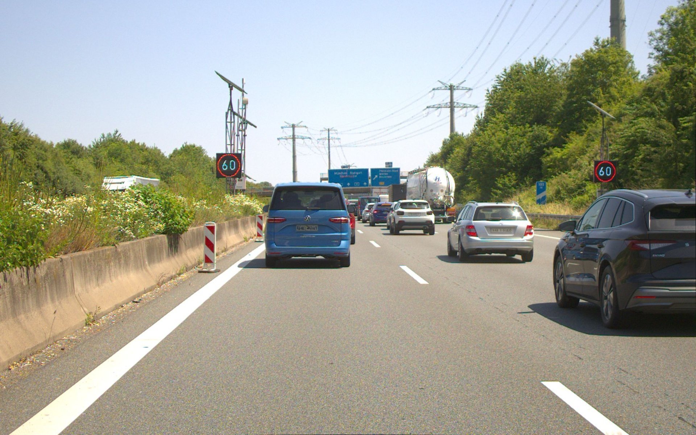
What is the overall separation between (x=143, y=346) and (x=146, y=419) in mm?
4165

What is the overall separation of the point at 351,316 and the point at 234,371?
4918 mm

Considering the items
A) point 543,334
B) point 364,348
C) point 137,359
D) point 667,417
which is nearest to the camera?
point 667,417

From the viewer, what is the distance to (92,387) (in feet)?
32.2

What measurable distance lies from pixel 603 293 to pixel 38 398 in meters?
7.87

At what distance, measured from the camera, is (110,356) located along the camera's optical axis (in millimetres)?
11709

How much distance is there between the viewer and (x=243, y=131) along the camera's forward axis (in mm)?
56234

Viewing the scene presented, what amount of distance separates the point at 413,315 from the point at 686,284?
406 cm

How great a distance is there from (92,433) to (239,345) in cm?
474

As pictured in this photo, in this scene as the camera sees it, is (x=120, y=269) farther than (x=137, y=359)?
Yes

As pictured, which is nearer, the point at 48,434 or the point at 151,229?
the point at 48,434

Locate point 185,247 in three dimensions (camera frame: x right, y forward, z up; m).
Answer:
(-3.24, 25.03, -0.68)

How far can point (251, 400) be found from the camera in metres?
9.30

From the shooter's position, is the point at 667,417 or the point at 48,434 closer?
the point at 48,434

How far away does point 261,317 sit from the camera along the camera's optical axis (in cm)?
1565

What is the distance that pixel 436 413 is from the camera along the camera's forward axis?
8800 millimetres

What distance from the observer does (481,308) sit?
17.0 meters

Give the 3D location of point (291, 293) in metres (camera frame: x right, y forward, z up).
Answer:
(-0.84, 19.51, -1.25)

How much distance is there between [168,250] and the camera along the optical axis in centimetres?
2220

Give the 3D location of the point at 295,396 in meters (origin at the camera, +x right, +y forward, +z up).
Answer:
(-0.38, 9.41, -1.38)

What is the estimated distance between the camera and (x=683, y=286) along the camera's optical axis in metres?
13.1

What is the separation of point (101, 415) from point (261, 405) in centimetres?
119

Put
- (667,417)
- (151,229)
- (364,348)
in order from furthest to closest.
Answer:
(151,229)
(364,348)
(667,417)
